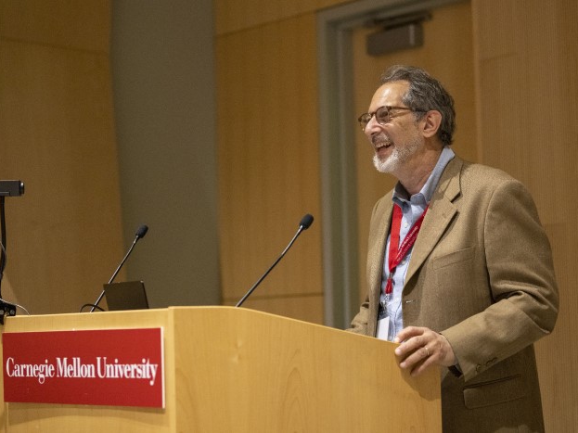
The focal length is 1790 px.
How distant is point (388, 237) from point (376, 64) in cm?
468

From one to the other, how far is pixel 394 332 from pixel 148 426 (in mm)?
1739

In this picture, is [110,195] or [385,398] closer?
[385,398]

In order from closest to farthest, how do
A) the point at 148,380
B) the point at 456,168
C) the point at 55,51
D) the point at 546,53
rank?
the point at 148,380, the point at 456,168, the point at 546,53, the point at 55,51

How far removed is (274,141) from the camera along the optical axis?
10.8 metres

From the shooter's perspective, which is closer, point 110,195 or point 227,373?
point 227,373

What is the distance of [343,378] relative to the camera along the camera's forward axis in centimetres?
392

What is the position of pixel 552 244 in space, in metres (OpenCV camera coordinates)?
(1.18, 0.12, 8.00)

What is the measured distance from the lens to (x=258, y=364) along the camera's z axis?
12.0 feet

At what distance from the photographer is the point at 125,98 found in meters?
10.5

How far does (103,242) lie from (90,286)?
305mm

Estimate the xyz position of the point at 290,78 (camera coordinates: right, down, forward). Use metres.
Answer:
(0.01, -0.82, 10.63)

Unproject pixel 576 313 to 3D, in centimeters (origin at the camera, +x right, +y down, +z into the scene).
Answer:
(126, 43, 782)

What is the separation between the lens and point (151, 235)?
10.7 metres

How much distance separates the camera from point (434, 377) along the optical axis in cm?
427

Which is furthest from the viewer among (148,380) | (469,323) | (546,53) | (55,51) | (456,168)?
(55,51)

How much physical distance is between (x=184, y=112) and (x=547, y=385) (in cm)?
387

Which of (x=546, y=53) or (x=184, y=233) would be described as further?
(x=184, y=233)

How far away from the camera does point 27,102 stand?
9372 mm

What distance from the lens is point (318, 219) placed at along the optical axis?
10258 millimetres

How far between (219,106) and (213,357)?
7.91 meters

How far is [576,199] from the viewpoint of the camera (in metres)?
7.87

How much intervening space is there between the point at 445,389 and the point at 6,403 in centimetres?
121
